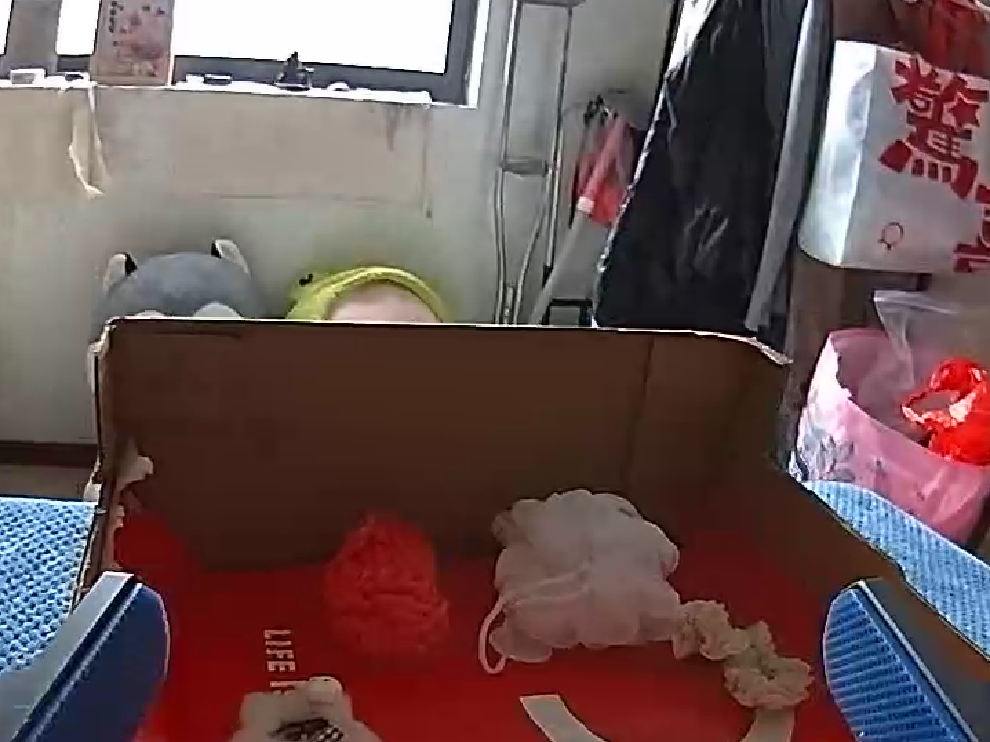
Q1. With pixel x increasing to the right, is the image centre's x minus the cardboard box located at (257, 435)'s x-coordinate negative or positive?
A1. positive

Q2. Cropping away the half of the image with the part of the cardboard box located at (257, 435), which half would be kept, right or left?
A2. right

